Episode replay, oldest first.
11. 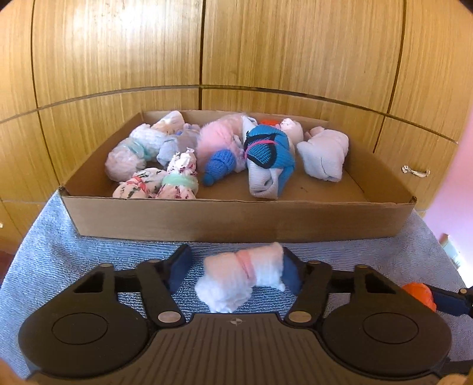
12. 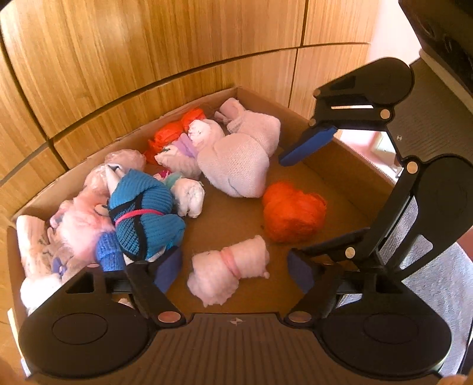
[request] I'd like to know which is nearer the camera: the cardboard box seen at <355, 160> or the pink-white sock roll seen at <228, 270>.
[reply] the pink-white sock roll
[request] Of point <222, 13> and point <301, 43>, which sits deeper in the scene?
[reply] point <301, 43>
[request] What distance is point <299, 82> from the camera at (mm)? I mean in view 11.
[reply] 305 mm
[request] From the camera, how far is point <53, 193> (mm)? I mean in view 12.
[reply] 164 mm
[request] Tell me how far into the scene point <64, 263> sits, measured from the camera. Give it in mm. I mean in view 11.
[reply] 126 mm
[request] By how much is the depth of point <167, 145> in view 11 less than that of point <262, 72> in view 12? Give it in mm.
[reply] 69 mm
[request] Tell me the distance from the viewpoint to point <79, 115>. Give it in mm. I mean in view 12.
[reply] 157 mm
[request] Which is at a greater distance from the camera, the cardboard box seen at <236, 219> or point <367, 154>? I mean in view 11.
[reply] point <367, 154>
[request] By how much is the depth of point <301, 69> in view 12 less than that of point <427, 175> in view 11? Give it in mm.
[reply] 100 mm
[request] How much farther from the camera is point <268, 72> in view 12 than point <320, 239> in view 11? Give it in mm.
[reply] 117 mm
